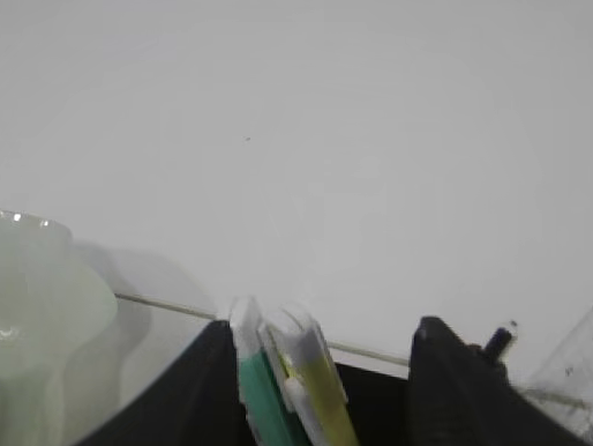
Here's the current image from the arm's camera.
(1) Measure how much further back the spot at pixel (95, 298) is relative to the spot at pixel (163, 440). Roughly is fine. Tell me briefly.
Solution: 0.19m farther.
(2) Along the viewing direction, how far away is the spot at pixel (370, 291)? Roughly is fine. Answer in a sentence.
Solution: The camera is 0.30m from the spot at pixel (370, 291).
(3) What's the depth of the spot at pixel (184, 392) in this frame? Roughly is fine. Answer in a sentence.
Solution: Its depth is about 0.09m.
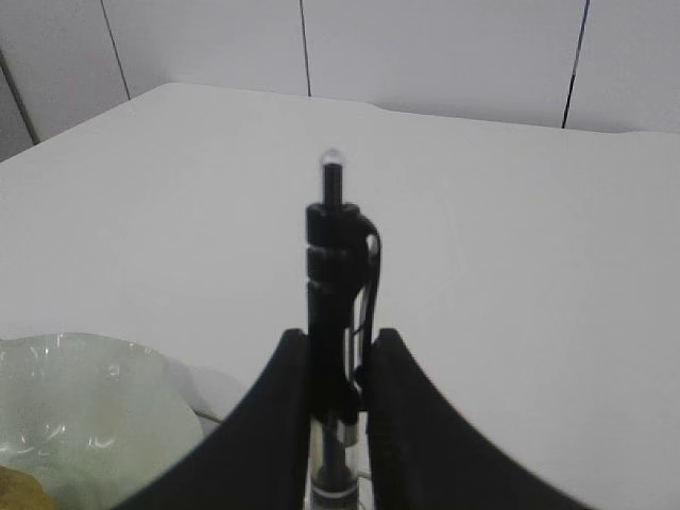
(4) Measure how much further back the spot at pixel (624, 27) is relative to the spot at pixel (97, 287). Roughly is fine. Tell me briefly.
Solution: 0.16m farther.
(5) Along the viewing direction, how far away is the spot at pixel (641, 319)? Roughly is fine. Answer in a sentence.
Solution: The camera is 0.40m from the spot at pixel (641, 319).
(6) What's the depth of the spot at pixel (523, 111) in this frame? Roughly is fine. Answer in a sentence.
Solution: Its depth is about 0.74m.
